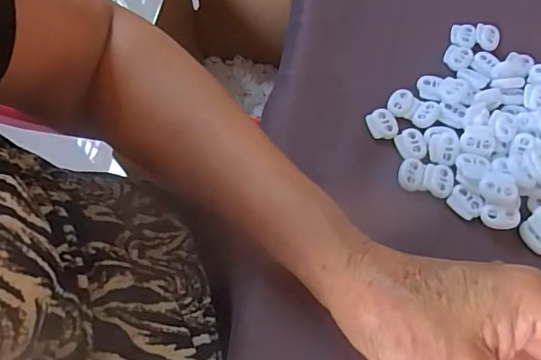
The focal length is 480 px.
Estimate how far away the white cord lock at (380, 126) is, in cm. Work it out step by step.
Endpoints: (366, 124), (398, 124)
Physical size ≈ 2.2 cm
Size in pixels = 398 − 366 = 32 px
Depth = focal length × physical size ÷ size in pixels = 480 × 2.2 ÷ 32 = 33.0 cm
